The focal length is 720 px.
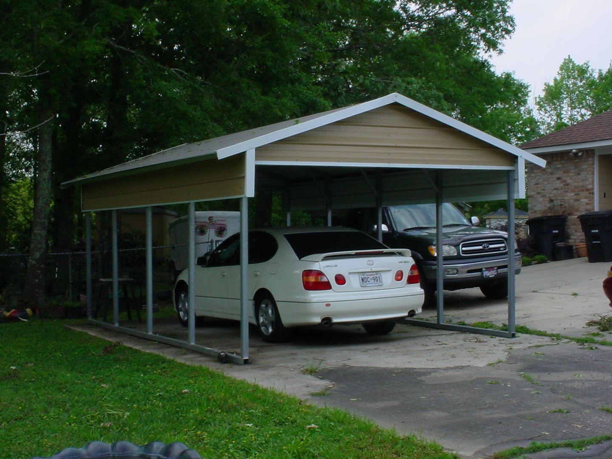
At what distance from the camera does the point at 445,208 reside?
49.0 ft

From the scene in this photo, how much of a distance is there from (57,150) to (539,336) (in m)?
13.1

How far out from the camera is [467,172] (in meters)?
11.0

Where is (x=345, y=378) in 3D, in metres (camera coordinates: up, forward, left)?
(-1.55, 7.52, -0.41)

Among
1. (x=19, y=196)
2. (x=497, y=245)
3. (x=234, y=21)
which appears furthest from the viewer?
(x=19, y=196)

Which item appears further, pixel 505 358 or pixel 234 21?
pixel 234 21

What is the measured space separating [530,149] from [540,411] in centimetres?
1631

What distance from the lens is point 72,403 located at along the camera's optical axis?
252 inches

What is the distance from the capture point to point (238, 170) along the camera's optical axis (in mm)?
8391

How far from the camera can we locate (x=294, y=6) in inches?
687

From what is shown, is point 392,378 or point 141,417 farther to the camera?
point 392,378

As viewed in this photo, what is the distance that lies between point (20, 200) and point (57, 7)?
13.5m

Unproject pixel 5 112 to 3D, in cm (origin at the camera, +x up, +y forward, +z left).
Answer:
(254, 1572, 652)

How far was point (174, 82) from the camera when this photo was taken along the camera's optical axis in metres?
15.2

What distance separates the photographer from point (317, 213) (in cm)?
1569

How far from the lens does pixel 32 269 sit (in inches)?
564

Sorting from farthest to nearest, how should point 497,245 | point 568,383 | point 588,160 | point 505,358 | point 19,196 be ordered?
point 19,196 > point 588,160 > point 497,245 > point 505,358 > point 568,383

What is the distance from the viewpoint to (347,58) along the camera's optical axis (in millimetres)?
23953

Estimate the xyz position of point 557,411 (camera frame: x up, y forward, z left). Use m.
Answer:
(-1.51, 6.02, -2.10)

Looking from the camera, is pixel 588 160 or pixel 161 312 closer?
pixel 161 312

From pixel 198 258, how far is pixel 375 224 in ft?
13.1

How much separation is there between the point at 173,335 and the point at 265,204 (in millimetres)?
7992

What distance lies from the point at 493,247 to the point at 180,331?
5844 millimetres
